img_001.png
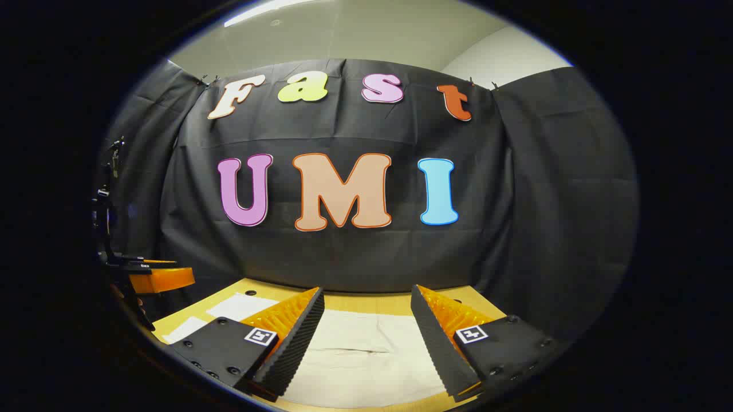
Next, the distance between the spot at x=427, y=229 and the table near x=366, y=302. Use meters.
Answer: around 0.378 metres
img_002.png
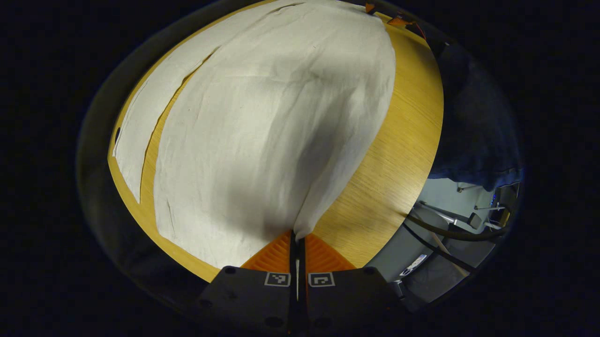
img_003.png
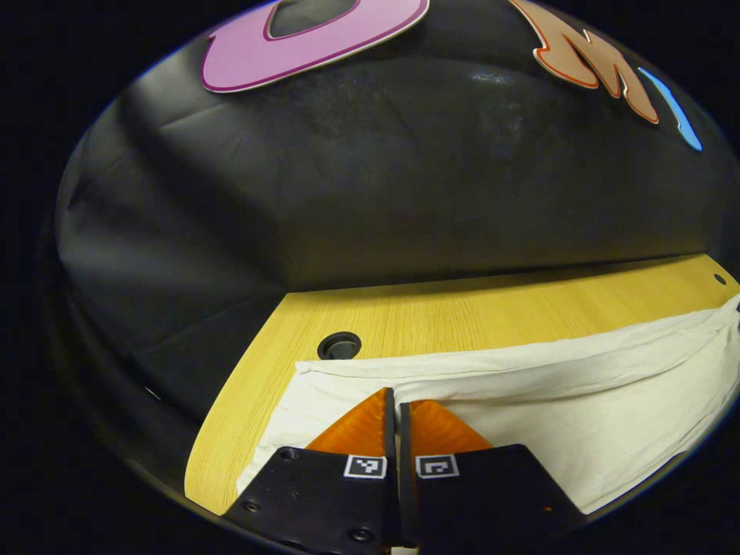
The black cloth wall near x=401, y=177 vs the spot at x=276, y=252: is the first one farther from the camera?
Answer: no
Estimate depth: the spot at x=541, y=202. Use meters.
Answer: around 0.222 metres
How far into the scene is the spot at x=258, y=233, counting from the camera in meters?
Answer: around 0.305 metres
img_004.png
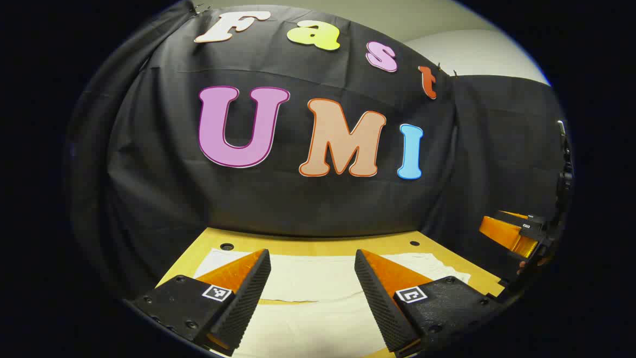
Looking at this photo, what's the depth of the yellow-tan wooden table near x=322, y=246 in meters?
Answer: around 0.615 metres
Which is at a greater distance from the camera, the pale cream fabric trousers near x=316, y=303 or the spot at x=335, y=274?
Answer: the spot at x=335, y=274
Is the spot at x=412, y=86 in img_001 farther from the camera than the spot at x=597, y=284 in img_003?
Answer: yes
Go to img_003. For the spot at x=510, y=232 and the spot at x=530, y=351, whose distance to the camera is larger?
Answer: the spot at x=510, y=232
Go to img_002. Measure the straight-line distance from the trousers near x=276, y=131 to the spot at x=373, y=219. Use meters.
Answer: around 0.136 metres
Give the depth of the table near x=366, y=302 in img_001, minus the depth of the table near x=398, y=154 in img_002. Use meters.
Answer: 0.457 metres
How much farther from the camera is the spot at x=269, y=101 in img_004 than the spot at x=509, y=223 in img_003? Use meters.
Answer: 0.239 metres
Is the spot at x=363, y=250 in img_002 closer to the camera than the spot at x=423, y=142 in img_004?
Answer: yes
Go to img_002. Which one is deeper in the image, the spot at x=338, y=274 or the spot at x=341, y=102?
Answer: the spot at x=341, y=102
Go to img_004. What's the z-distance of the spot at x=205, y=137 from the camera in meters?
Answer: around 0.479 metres
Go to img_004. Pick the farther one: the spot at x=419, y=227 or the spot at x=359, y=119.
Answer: the spot at x=419, y=227
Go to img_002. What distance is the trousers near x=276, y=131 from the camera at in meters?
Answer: around 0.130 metres
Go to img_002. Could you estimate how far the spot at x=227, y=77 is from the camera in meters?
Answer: around 0.124 metres
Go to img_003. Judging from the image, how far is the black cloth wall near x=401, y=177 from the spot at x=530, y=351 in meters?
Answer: around 0.233 metres
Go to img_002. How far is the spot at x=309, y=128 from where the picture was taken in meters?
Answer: around 0.129 metres
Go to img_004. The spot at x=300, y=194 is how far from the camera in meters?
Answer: around 0.593 metres
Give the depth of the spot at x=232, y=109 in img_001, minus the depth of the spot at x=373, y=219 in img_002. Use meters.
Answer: 0.397 metres
